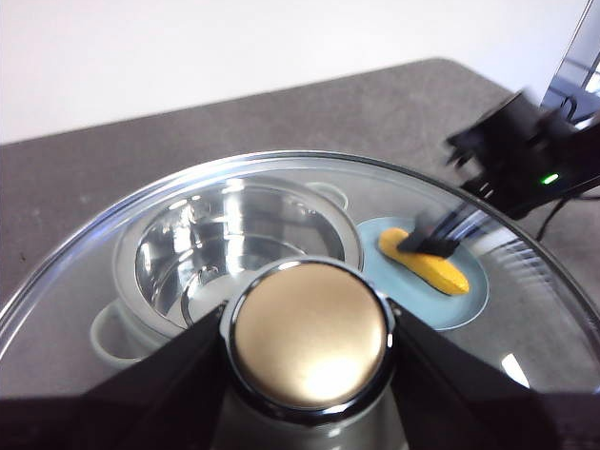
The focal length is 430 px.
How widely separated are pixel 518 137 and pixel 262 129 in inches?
19.94

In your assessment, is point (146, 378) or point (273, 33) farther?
point (273, 33)

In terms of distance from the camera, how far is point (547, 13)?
1.296 m

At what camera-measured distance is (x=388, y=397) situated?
11.8 cm

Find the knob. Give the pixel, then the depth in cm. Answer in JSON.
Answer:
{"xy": [310, 332], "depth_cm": 9.8}

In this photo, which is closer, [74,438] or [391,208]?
[74,438]

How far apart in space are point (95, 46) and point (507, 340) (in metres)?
0.755

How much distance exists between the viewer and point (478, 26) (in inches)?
45.97

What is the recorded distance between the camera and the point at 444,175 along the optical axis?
75.7 cm

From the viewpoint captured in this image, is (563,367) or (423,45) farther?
(423,45)

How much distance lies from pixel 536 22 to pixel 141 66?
116.6 centimetres

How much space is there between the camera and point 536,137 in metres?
0.404

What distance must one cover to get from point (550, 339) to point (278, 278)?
0.544m

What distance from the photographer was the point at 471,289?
1.850 ft

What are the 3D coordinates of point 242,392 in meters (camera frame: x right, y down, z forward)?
(-0.012, 0.036, 0.093)

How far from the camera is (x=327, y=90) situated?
0.961 meters

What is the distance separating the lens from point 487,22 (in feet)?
3.854

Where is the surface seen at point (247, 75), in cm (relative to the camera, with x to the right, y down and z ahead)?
(-11.0, -31.1, 90.5)
